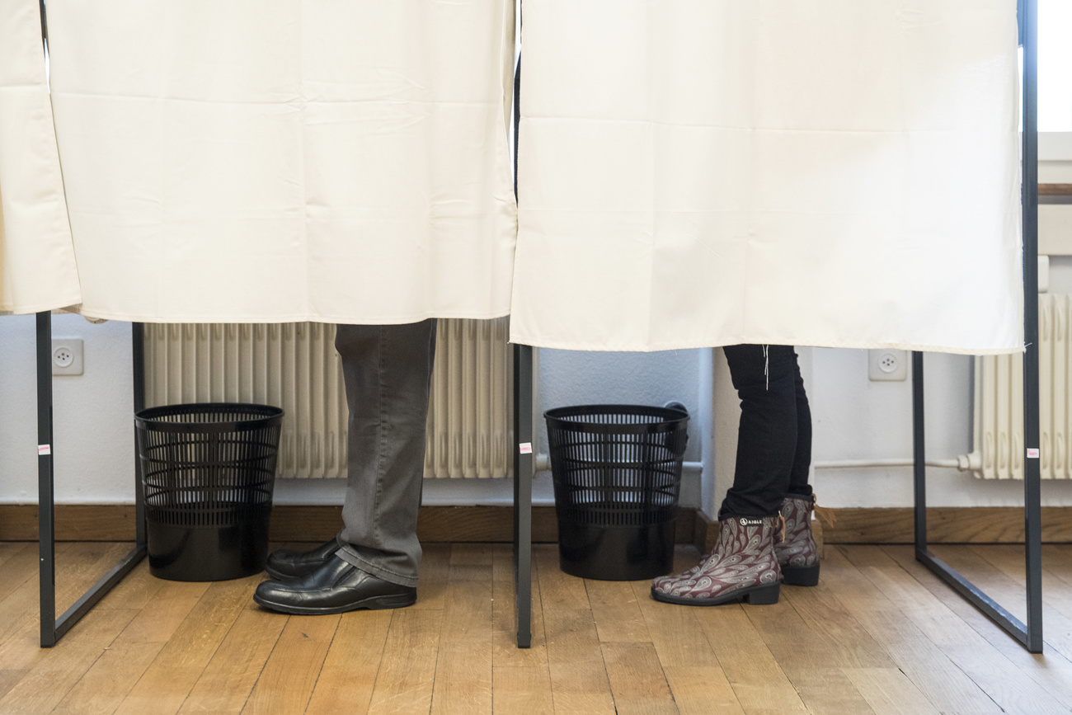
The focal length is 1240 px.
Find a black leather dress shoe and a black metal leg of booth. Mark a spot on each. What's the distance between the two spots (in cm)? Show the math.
Black leather dress shoe: pixel (332, 590), depth ≈ 206.8 cm
Black metal leg of booth: pixel (46, 486), depth ≈ 196.0 cm
Offset across the image ≈ 47.2 cm
Depth offset = 206.8 - 196.0 = 10.8 cm
Total distance = √(offset across the image² + depth offset²) = √(47.2² + 10.8²) = 48.4 cm
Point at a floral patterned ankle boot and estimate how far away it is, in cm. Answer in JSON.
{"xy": [729, 567], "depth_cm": 213.4}
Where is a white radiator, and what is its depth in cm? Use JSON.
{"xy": [322, 392], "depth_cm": 246.0}
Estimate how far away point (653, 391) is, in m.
2.543
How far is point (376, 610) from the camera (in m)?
2.099
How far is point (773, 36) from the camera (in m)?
1.921
